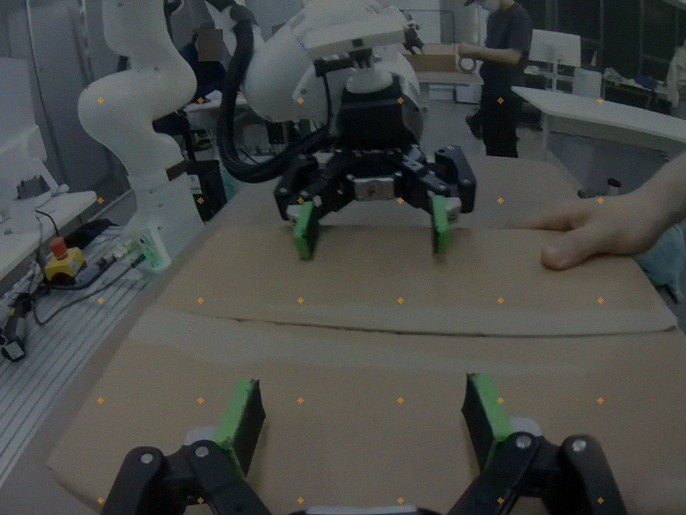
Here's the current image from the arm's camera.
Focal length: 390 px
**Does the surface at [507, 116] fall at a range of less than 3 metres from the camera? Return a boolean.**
True

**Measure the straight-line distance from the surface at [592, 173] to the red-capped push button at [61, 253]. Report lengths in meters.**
3.519

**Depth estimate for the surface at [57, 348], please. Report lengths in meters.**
0.550

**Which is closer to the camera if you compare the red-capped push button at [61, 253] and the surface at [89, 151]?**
red-capped push button at [61, 253]

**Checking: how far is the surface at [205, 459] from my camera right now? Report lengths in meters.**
0.094

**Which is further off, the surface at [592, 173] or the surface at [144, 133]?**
surface at [592, 173]

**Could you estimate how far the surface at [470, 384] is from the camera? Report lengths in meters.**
0.131

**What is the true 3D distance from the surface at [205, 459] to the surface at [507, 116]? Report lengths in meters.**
2.025

